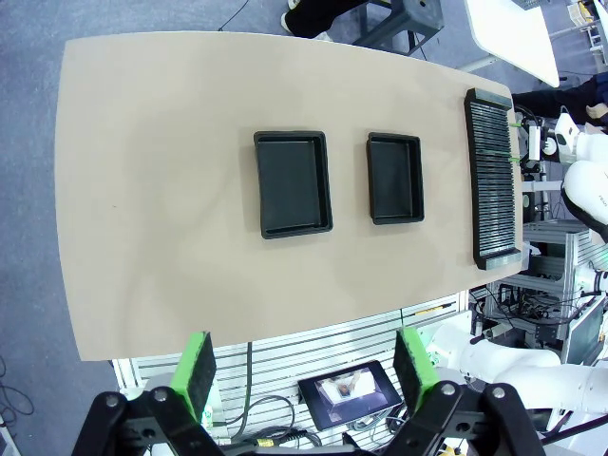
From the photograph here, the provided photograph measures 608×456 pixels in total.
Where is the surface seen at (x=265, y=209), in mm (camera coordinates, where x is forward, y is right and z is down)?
(621, -71, -42)

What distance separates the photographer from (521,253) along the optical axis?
863mm

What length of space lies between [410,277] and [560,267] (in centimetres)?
183.8

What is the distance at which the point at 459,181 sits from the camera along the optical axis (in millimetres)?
805

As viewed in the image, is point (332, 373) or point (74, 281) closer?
point (74, 281)

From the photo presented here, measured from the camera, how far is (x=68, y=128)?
0.475 metres

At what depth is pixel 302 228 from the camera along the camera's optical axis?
2.087 ft

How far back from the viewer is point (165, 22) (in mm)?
1267

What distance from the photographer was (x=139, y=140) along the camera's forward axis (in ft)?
1.729

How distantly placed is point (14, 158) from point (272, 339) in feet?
4.360

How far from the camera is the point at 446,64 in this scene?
1953 mm

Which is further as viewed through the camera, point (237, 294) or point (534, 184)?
point (534, 184)

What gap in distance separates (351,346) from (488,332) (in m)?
1.657

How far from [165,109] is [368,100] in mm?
414

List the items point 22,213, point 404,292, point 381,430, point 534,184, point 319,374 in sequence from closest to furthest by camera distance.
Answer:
point 404,292 → point 319,374 → point 381,430 → point 22,213 → point 534,184

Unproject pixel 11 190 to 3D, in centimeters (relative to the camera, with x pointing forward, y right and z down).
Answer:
(106.8, -125.1, -17.9)

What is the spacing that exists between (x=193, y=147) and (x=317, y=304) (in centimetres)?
38.3

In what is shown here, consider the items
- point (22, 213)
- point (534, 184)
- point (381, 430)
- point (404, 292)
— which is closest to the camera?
point (404, 292)

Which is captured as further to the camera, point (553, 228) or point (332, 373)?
point (553, 228)

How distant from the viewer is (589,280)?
1.307 meters

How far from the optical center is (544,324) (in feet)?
5.092

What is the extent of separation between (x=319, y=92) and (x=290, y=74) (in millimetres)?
70

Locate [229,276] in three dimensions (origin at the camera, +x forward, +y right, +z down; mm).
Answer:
(605, -135, 81)
